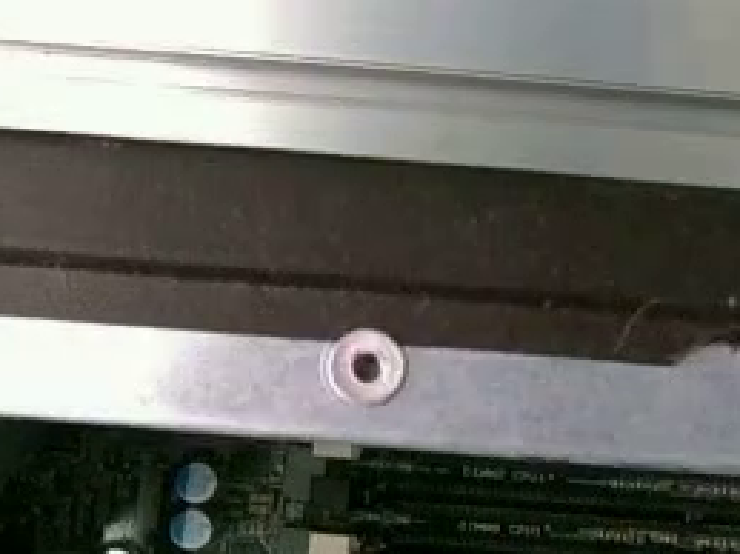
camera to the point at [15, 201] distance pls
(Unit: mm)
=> 74 millimetres.
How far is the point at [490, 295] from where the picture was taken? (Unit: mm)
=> 73 millimetres.
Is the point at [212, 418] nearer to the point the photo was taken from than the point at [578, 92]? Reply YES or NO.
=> YES.
